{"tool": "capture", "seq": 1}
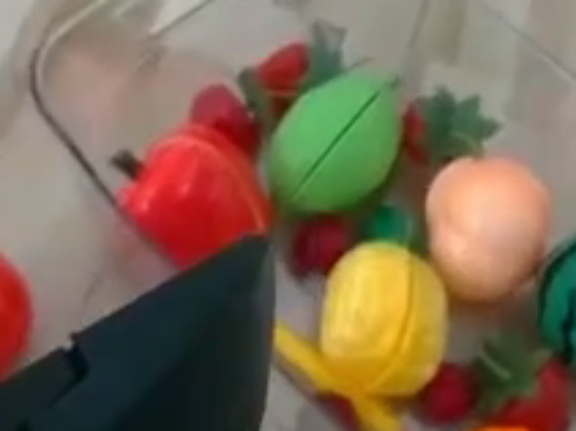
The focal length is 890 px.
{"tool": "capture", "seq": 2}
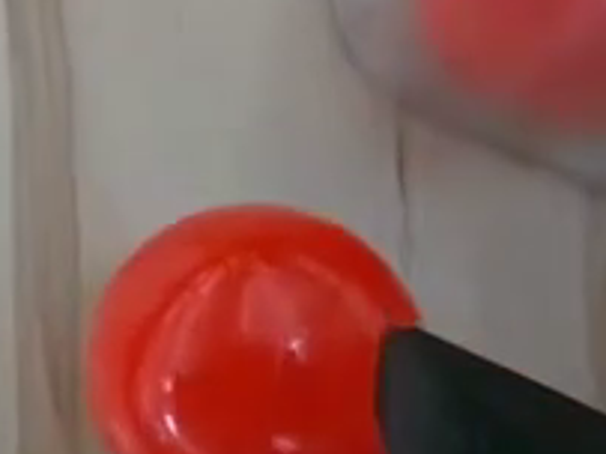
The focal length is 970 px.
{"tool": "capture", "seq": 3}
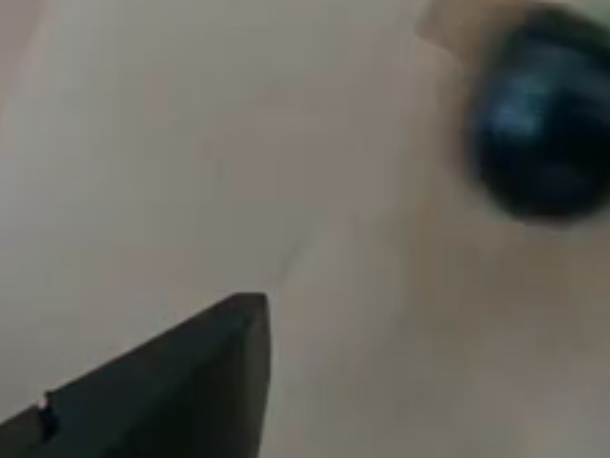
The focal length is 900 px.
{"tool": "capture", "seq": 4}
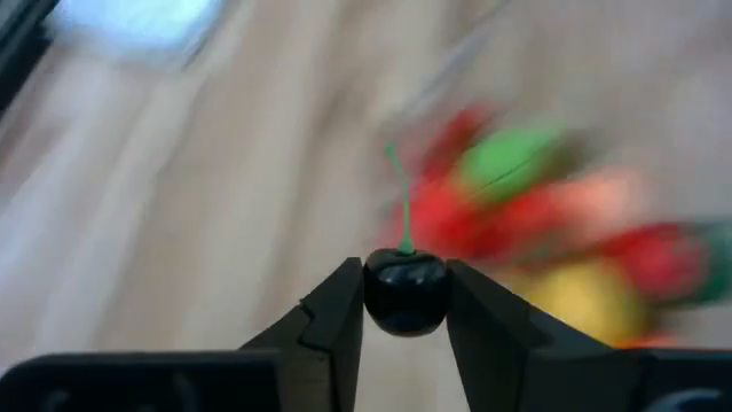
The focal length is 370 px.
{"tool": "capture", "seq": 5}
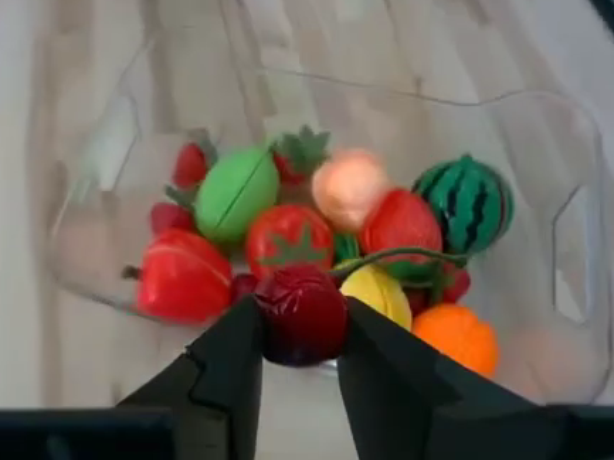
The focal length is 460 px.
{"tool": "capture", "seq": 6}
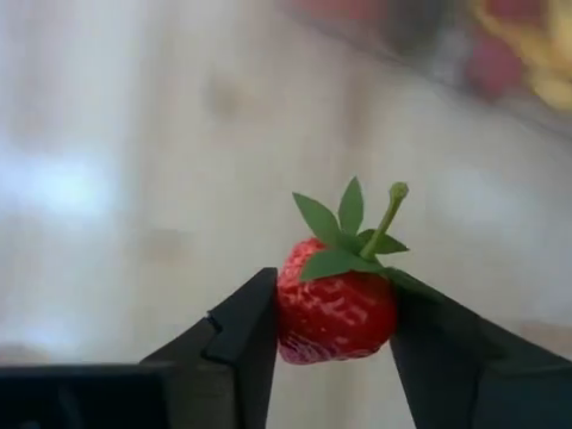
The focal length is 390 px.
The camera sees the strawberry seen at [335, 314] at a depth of 85 millimetres.
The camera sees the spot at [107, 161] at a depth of 202 millimetres.
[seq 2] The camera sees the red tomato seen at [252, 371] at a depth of 147 millimetres.
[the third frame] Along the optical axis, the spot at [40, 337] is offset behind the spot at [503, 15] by 26 millimetres.
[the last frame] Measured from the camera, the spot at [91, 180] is 204 millimetres away.
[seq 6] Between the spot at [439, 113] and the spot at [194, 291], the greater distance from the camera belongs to the spot at [194, 291].
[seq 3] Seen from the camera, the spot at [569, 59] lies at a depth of 102 millimetres.
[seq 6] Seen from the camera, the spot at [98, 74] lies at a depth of 209 millimetres.
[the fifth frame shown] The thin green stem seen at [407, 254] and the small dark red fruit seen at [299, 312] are 193 millimetres apart.
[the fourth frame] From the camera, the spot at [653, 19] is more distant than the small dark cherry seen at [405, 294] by 261 millimetres.
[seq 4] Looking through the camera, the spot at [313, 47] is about 311 millimetres away.
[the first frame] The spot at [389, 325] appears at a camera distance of 325 millimetres.
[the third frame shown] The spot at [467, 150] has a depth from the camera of 115 millimetres.
